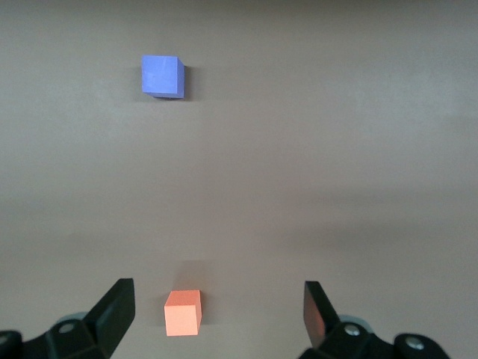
For the slowest grab of the purple block at (161, 75), should the gripper parked at the left or right edge of the picture be used?
(1) right
(2) left
Answer: (1) right
With y measured upward from the image's bottom edge, which of the purple block at (161, 75) or the orange block at (183, 313) comes first when sorting by y ascending?
(1) the orange block
(2) the purple block
Answer: (1) the orange block
Suppose the purple block at (161, 75) gets nudged to the right in the picture; would it end up more centred?
(1) no
(2) yes
Answer: (2) yes
